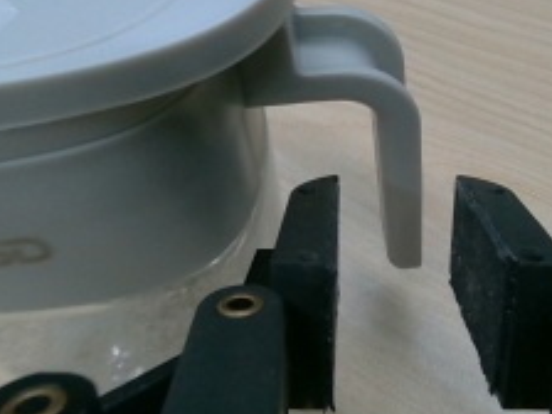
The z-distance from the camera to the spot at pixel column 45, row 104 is 3 in.
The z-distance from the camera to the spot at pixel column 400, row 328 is 6 in.
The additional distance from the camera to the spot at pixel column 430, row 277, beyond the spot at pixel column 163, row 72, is 4 in.
